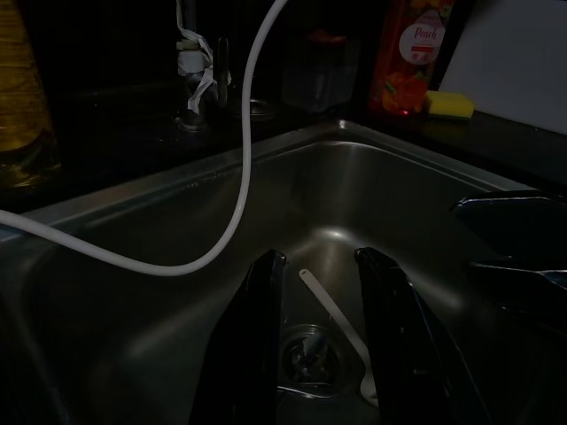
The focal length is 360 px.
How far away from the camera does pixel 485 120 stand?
24.77 inches

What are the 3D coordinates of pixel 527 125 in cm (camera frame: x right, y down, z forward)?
(42.4, -15.1, 63.0)

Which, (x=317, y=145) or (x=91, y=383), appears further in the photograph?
(x=317, y=145)

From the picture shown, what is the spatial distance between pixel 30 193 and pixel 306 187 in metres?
0.362

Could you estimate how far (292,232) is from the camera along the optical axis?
0.589 m

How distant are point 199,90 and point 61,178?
0.163 m

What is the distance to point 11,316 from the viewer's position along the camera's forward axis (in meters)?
0.243

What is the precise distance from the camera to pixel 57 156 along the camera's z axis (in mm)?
341

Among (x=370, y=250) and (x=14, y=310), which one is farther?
(x=14, y=310)

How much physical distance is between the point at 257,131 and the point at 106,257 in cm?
25.5

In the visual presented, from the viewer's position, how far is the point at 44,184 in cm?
32.9

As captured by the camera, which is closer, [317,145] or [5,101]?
[5,101]

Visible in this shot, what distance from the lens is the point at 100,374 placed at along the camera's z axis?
1.214ft

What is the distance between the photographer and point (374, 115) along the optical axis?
595 mm

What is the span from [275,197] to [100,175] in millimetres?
244

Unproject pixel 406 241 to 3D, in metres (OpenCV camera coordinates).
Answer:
(0.189, 0.048, 0.570)

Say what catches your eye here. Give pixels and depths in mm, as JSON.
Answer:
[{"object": "white spoon", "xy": [342, 322], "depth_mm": 496}]

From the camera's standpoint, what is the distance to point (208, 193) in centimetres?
42.9
